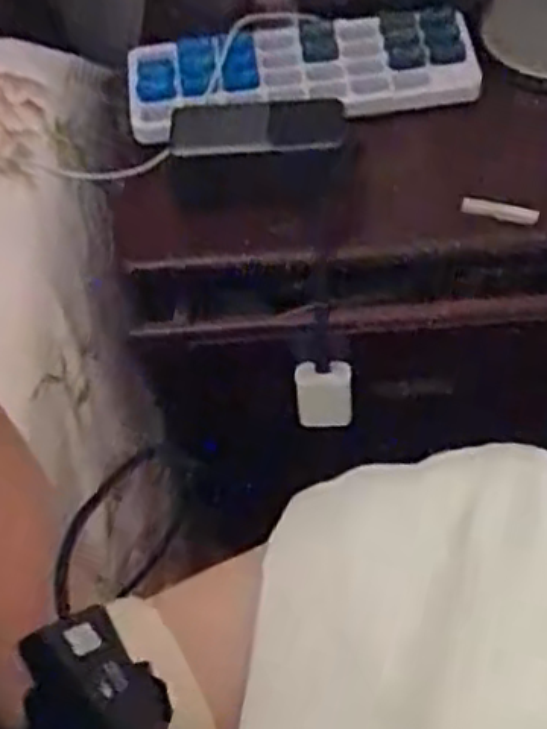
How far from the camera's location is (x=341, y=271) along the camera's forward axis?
747 millimetres

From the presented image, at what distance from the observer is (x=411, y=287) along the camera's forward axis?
742mm

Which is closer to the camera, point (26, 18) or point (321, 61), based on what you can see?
point (321, 61)

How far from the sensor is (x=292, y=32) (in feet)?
2.79

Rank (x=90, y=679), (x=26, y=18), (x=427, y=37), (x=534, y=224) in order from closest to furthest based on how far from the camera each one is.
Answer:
1. (x=90, y=679)
2. (x=534, y=224)
3. (x=427, y=37)
4. (x=26, y=18)

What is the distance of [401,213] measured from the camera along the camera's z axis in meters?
0.75

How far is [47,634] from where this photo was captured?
34.8 cm

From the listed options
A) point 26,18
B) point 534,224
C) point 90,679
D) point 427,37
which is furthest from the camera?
point 26,18

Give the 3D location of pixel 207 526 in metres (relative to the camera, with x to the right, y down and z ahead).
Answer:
(-0.056, 0.138, 0.810)

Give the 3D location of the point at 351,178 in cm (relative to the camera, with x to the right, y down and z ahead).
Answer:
(6.2, -14.1, 75.8)

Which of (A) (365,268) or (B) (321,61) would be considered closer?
(A) (365,268)

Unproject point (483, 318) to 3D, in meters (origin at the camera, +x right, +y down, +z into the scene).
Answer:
(0.161, -0.035, 0.729)

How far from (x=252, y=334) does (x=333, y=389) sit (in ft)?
0.25

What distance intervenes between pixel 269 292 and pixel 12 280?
0.20 meters

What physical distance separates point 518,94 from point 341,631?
0.50 m

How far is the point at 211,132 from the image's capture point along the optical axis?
30.43 inches

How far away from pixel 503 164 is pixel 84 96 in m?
0.38

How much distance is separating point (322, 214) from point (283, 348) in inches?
4.17

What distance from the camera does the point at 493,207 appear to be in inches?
28.98

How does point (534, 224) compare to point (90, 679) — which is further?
point (534, 224)

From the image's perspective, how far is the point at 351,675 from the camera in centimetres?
51.3

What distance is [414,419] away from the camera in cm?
81.1

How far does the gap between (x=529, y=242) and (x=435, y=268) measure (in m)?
0.07
